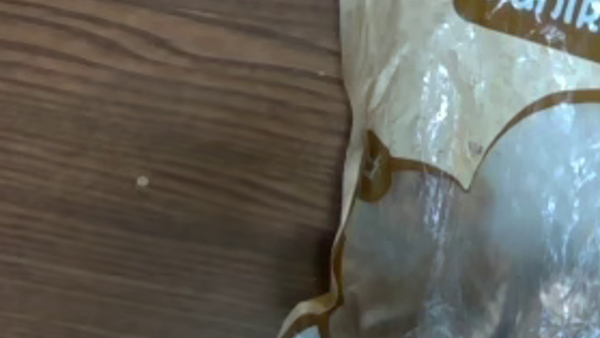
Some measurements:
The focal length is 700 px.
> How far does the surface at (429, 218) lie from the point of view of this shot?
The camera is separated from the surface at (429, 218) by 211 millimetres.
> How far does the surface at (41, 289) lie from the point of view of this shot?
The camera is separated from the surface at (41, 289) by 281 millimetres.
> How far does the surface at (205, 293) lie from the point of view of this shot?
The camera is separated from the surface at (205, 293) by 270 millimetres.
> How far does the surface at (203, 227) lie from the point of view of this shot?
The camera is separated from the surface at (203, 227) by 266 millimetres.
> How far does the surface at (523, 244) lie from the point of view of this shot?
The camera is separated from the surface at (523, 244) by 216 millimetres.
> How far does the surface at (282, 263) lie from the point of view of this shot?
The camera is separated from the surface at (282, 263) by 263 millimetres.
